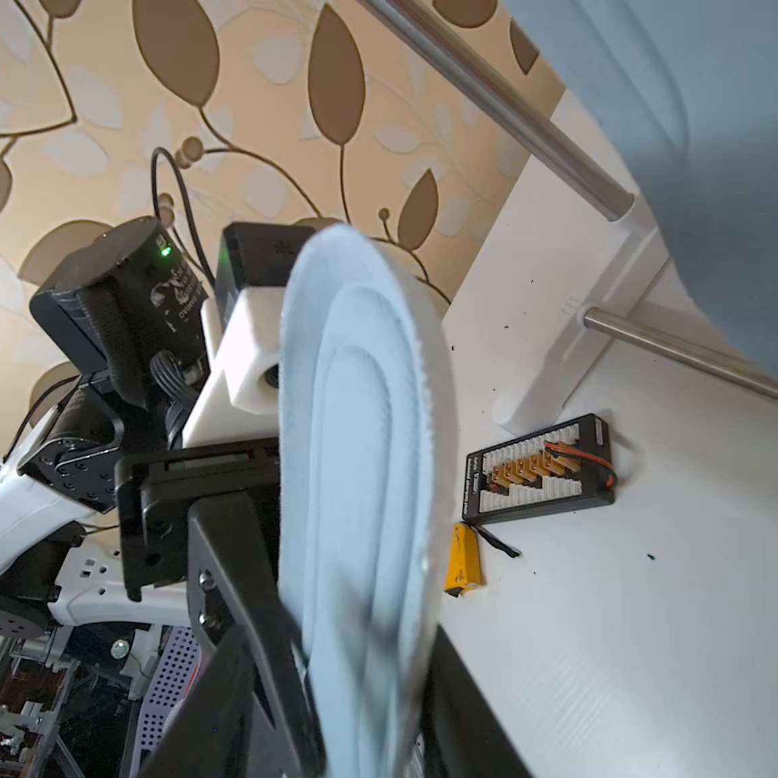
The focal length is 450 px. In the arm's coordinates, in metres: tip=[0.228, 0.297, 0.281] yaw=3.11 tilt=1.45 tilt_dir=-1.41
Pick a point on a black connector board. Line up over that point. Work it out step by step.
Black connector board: at (527, 480)
Spot straight below the gripper: (347, 658)
Error right in the image ≈ -0.084 m (measured in the arm's xy plane; from this camera angle, the point appears right of the landing spot)
Error up in the image ≈ 0.224 m
Image right, in the arm's axes = (cos(yaw), sin(yaw)) = (cos(3.11), sin(3.11)) = (-1.000, 0.032)
Image up, in the arm's axes = (-sin(yaw), cos(yaw)) = (-0.032, -1.000)
Move = error right × image right + error up × image up = -0.084 × (-1.000, 0.032) + 0.224 × (-0.032, -1.000) = (0.077, -0.227) m
Target = tip + move = (0.228, 0.297) + (0.077, -0.227) = (0.305, 0.070) m
Length of the move = √(0.077² + (-0.227)²) = 0.240 m
Lined up before moving (within 0.02 m)? 0.240 ≥ 0.02, so no
